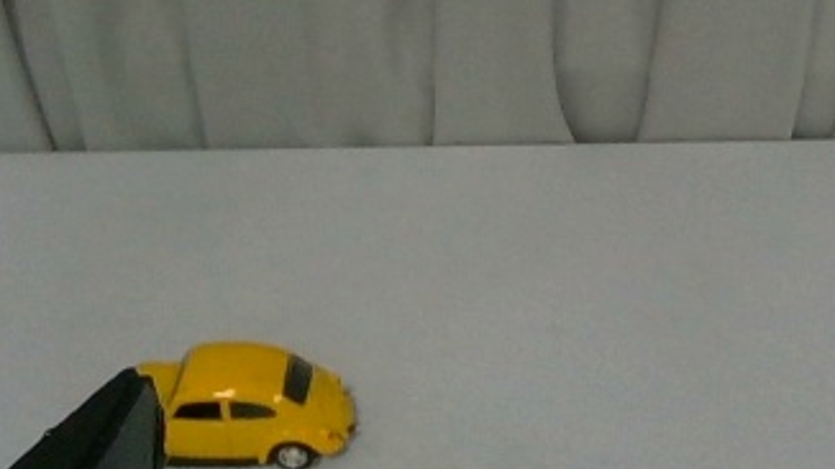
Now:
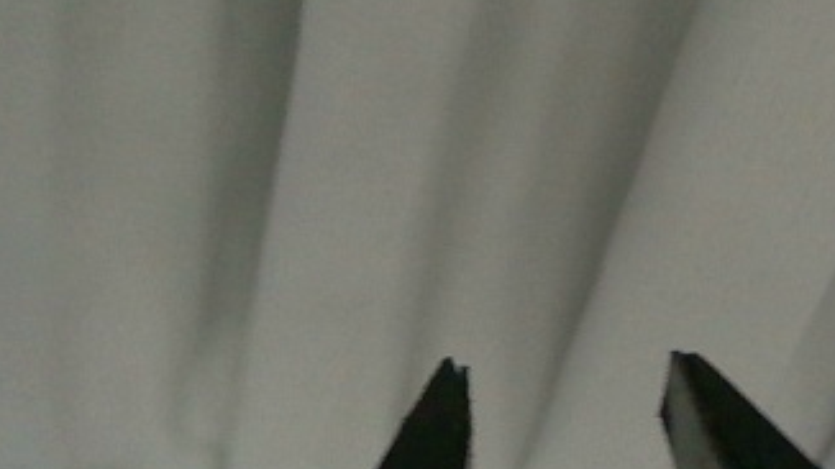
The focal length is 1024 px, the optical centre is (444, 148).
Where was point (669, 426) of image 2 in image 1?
on the gripper
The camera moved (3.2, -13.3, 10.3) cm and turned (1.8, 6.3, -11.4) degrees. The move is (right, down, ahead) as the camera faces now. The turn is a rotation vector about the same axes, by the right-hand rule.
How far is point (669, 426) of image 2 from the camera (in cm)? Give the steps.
In image 1: it moves with the camera, so can't triangulate
Depth by eye ≈ 9.8 cm
